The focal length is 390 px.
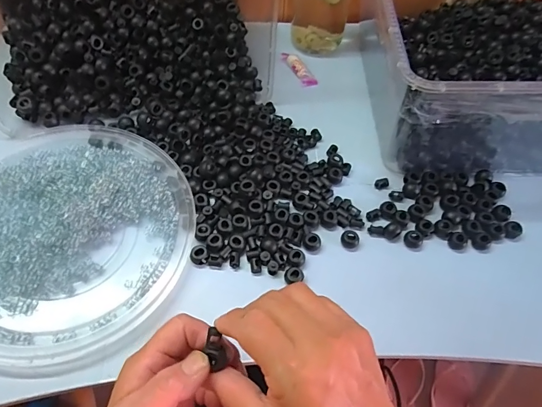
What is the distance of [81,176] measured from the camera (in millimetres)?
383

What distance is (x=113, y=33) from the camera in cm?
44.9

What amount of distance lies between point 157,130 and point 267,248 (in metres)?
0.188

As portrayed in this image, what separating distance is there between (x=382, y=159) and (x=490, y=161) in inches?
4.40

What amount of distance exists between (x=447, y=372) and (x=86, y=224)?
0.930 meters

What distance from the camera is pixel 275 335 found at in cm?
22.0

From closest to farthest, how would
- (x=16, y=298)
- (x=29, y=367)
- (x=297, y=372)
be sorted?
1. (x=297, y=372)
2. (x=29, y=367)
3. (x=16, y=298)

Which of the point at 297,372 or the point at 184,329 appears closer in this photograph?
the point at 297,372

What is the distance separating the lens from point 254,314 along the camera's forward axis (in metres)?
0.230

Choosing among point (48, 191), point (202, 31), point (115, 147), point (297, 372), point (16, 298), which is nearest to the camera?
point (297, 372)

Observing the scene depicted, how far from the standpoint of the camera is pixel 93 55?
0.436 metres

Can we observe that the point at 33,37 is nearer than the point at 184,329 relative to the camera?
No

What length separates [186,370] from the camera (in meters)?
0.240

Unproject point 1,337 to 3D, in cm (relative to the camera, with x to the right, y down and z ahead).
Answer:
(-21.7, 10.8, 31.6)

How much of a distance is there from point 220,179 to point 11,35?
279 millimetres

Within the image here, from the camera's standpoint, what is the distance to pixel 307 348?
217 millimetres

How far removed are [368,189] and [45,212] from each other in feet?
1.060

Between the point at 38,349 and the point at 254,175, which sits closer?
the point at 38,349

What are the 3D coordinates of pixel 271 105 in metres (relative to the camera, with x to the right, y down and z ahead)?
(0.001, -0.119, 0.476)

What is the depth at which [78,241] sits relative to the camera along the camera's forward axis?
0.355 m

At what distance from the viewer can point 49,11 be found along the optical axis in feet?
1.409

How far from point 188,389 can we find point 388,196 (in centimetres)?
28.1

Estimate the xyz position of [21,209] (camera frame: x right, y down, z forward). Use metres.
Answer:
(-0.234, 0.006, 0.368)
